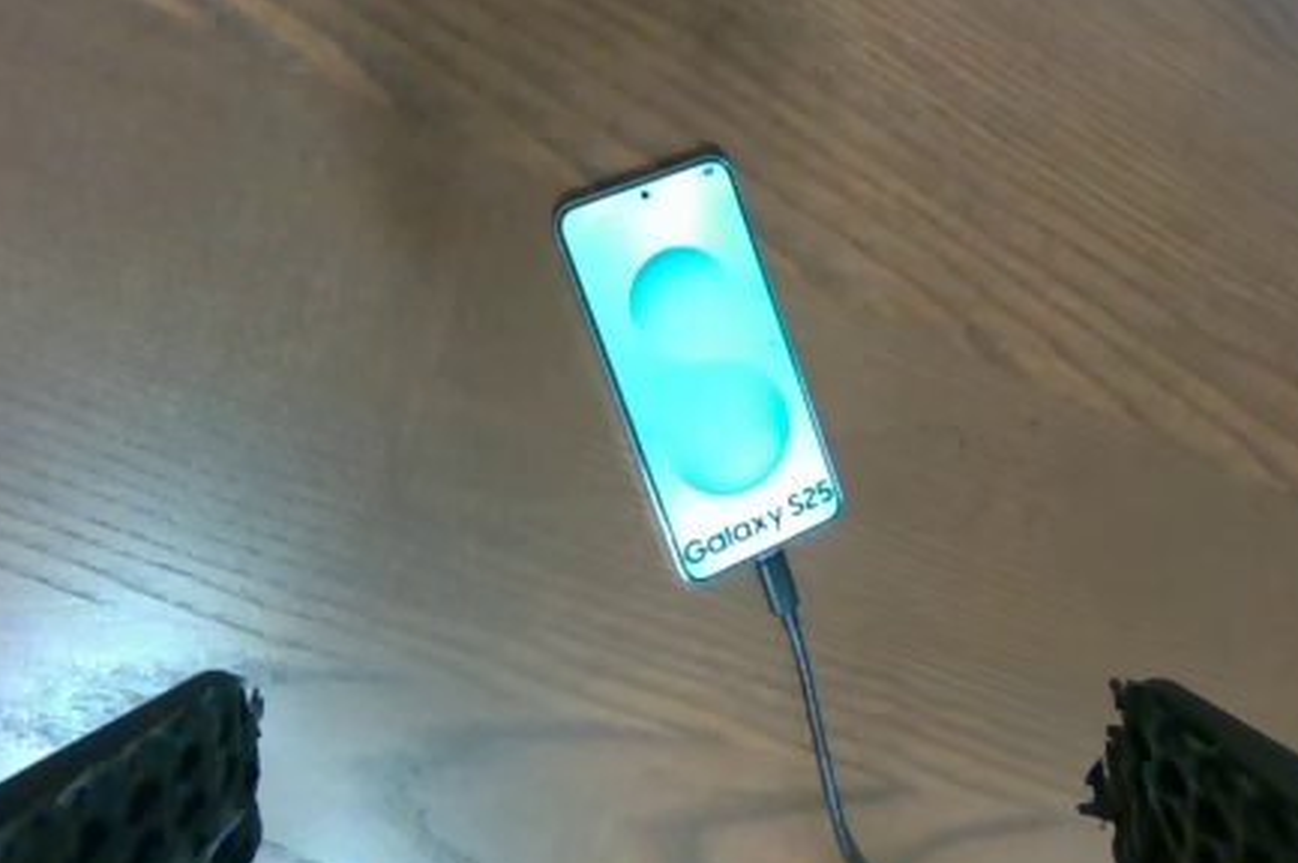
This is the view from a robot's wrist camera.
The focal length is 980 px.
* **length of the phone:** 5.8 inches
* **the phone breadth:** 2.7 inches
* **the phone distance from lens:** 13.7 inches
